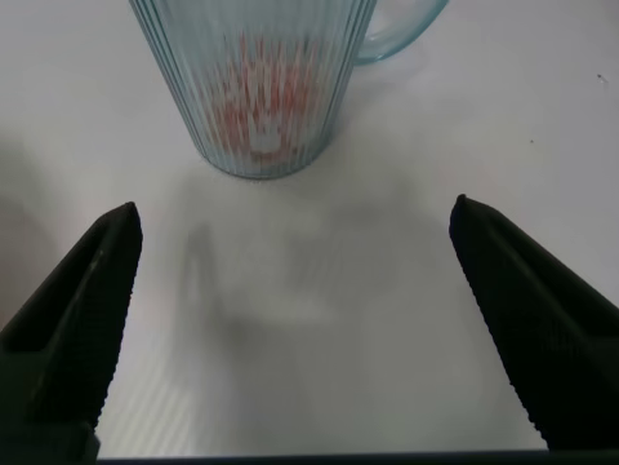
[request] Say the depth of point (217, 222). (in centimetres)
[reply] Approximately 18.9 cm.
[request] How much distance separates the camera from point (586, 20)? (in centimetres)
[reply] Approximately 24.9 cm.
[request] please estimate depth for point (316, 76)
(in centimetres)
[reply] Approximately 13.5 cm.
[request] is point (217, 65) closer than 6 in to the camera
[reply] Yes.
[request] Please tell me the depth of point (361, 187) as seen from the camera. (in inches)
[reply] Approximately 7.9 in.
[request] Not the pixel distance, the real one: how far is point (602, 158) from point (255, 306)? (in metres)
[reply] Approximately 0.182 m.
